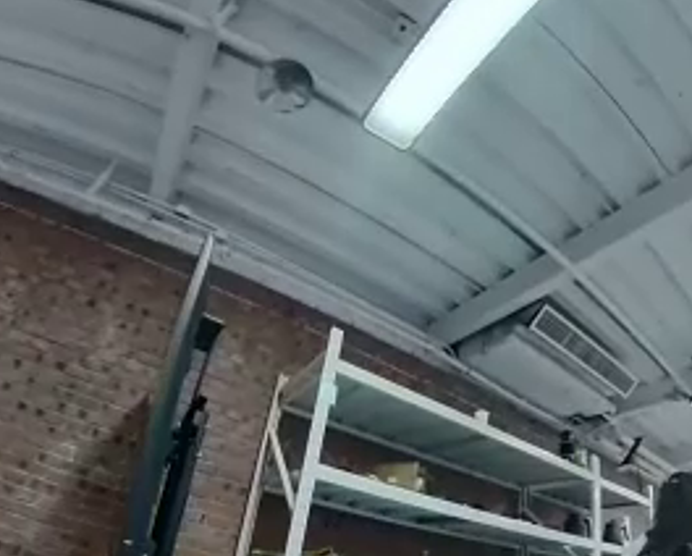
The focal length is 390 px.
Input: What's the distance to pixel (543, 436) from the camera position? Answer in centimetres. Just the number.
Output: 284.0
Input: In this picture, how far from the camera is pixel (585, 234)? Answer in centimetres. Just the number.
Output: 196.6
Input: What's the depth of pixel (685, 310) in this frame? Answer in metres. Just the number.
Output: 2.176
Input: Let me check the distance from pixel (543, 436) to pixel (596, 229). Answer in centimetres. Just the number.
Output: 181.0
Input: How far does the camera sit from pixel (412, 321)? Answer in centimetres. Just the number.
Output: 282.1
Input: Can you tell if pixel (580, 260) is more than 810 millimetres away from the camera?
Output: yes
